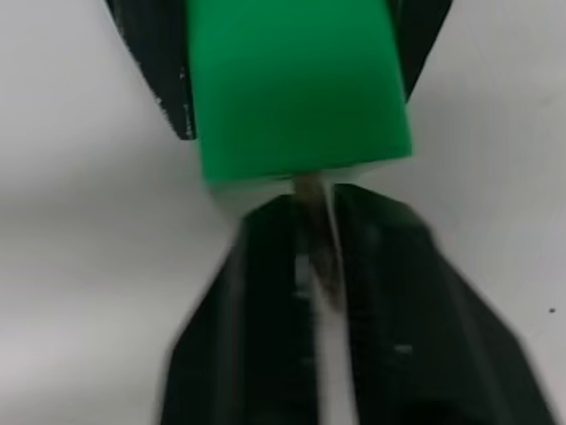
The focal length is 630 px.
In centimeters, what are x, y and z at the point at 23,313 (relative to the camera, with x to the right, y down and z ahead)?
(-4.4, 1.7, 10.6)

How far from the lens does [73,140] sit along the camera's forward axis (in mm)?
108

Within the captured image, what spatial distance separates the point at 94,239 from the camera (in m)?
0.108

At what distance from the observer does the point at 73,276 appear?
0.352 ft

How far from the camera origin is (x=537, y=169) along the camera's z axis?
118mm

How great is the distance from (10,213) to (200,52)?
48 millimetres

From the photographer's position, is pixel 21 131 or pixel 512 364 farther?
pixel 21 131

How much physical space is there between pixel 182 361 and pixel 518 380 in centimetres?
3.6

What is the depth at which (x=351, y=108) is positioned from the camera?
0.083m

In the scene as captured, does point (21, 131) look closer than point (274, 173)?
No

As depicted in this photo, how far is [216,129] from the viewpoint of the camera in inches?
3.23

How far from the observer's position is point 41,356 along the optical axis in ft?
0.349

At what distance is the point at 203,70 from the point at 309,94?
0.014m

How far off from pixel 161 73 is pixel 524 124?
0.070m

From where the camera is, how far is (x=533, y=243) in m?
0.117

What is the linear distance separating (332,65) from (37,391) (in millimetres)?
72

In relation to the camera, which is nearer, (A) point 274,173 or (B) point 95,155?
(A) point 274,173

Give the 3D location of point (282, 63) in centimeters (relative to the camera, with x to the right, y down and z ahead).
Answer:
(0.0, -2.0, 8.3)

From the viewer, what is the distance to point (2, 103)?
0.349 feet

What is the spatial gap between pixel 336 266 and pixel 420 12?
3.9 cm

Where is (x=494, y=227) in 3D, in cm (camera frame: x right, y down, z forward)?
(3.8, 0.3, 11.6)
